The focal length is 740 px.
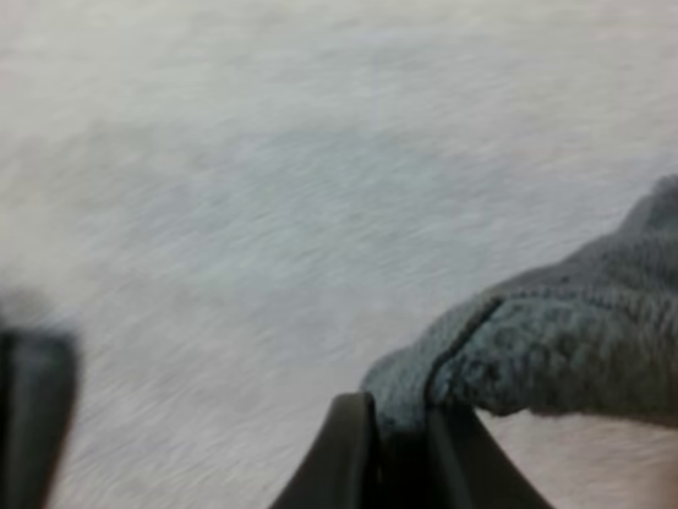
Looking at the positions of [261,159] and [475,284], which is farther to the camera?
[261,159]

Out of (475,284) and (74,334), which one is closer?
(475,284)

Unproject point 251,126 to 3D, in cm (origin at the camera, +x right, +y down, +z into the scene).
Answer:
(-5.2, -7.6, 45.1)

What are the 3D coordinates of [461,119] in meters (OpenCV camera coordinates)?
(0.064, -0.071, 0.390)

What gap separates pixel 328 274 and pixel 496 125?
4.53 inches

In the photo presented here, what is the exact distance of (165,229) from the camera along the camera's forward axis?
1.477ft

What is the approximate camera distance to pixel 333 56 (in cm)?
44.4

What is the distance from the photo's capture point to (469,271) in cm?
35.7

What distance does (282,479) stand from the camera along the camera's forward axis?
35.8 cm

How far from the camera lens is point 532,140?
0.369 m

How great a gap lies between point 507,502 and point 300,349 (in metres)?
0.306

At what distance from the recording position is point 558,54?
380mm

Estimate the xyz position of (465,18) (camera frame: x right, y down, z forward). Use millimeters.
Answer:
(69, -129, 413)

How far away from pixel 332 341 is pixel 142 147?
0.198m

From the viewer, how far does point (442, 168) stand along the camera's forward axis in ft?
1.262

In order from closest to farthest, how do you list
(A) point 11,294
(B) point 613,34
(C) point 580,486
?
1. (C) point 580,486
2. (B) point 613,34
3. (A) point 11,294

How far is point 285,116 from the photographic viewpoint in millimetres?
443

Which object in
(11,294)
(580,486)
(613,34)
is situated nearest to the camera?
(580,486)

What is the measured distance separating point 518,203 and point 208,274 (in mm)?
176

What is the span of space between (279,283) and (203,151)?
110mm

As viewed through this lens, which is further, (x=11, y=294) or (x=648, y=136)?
(x=11, y=294)

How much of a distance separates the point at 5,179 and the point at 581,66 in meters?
0.386

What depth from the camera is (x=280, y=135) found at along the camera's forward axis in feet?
1.440
